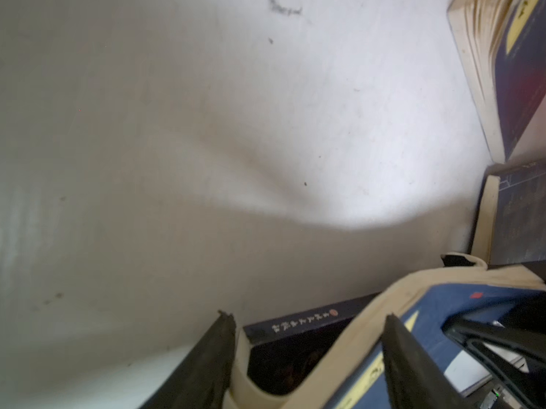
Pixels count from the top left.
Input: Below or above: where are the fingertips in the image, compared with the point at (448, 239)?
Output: below
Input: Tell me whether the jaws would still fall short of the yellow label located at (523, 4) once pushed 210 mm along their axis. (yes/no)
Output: no
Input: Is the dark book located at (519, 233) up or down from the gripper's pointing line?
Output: down
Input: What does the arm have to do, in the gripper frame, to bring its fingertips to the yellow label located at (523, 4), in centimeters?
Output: 11.3 cm to the right, 11.2 cm up, 9.5 cm forward
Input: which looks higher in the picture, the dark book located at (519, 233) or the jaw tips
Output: the dark book located at (519, 233)
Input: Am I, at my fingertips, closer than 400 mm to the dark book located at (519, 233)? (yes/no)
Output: yes
